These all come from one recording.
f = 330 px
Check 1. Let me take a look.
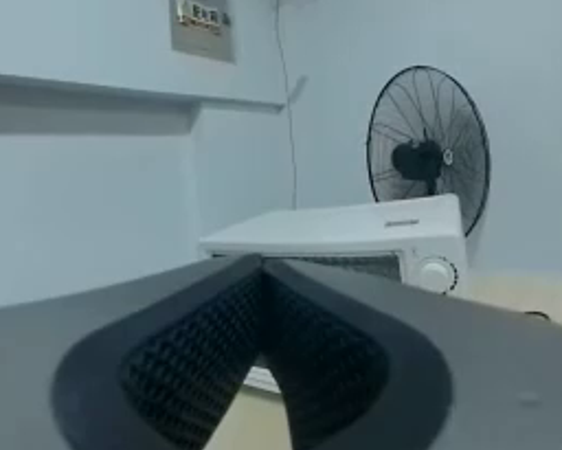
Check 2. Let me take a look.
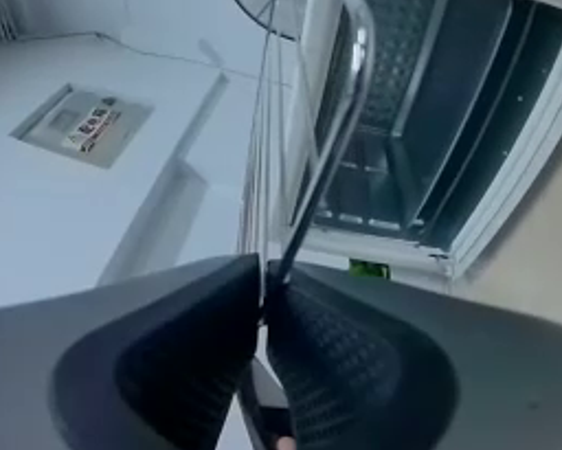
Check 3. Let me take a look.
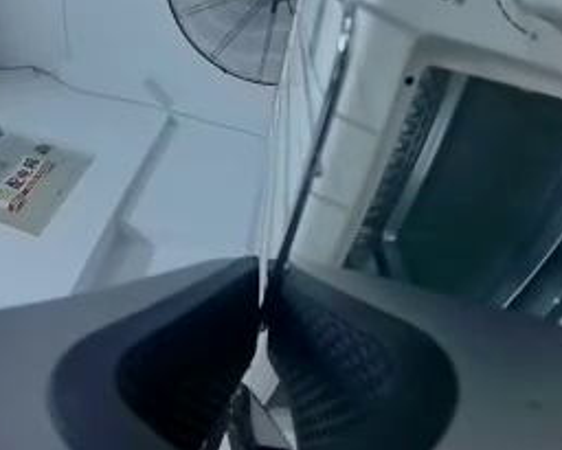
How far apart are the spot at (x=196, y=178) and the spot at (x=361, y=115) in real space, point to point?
approximately 1.39m

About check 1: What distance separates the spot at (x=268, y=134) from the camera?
approximately 1.90m

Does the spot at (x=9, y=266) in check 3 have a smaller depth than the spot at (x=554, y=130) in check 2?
no

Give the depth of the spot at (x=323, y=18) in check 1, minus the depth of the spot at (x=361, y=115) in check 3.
1.63m

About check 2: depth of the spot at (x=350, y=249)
approximately 0.43m

